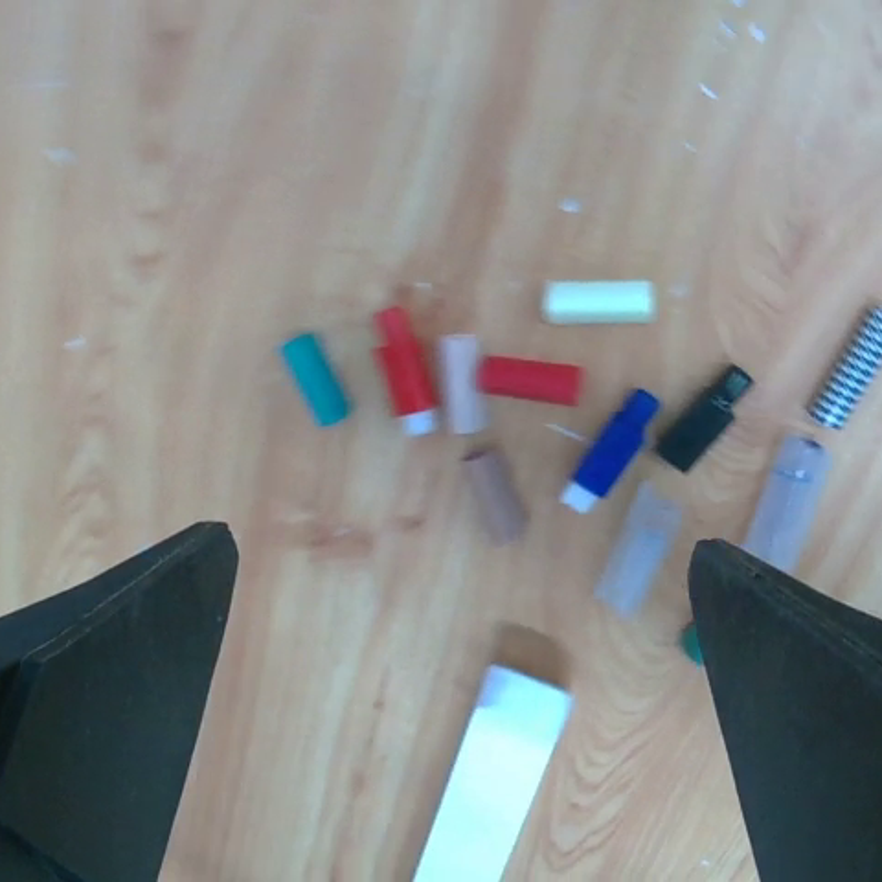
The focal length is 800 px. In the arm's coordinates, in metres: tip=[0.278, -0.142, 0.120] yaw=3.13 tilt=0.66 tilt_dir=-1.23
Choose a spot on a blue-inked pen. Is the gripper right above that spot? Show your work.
Blue-inked pen: pixel (616, 445)
Going straight down, the gripper lands at: (552, 421)
Error right in the image ≈ 0.021 m
Error up in the image ≈ -0.003 m
Image right, in the arm's axes = (cos(yaw), sin(yaw)) = (cos(3.13), sin(3.13)) = (-1.000, 0.012)
Image up, in the arm's axes = (-sin(yaw), cos(yaw)) = (-0.012, -1.000)
Move = error right · image right + error up · image up = 0.021 · (-1.000, 0.012) + (-0.003) · (-0.012, -1.000) = (-0.021, 0.003) m
Goal = tip + move = (0.278, -0.142) + (-0.021, 0.003) = (0.257, -0.139) m
Distance to move = √((-0.021)² + 0.003²) = 0.021 m
Lined up (within 0.02 m)? 0.021 ≥ 0.02, so no
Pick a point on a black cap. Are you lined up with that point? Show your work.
Black cap: pixel (702, 421)
Going straight down, the gripper lands at: (552, 421)
Error right in the image ≈ 0.045 m
Error up in the image ≈ 0.006 m
Image right, in the arm's axes = (cos(yaw), sin(yaw)) = (cos(3.13), sin(3.13)) = (-1.000, 0.012)
Image up, in the arm's axes = (-sin(yaw), cos(yaw)) = (-0.012, -1.000)
Move = error right · image right + error up · image up = 0.045 · (-1.000, 0.012) + 0.006 · (-0.012, -1.000) = (-0.045, -0.005) m
Goal = tip + move = (0.278, -0.142) + (-0.045, -0.005) = (0.233, -0.147) m
Distance to move = √((-0.045)² + (-0.005)²) = 0.045 m
Lined up (within 0.02 m)? 0.045 ≥ 0.02, so no
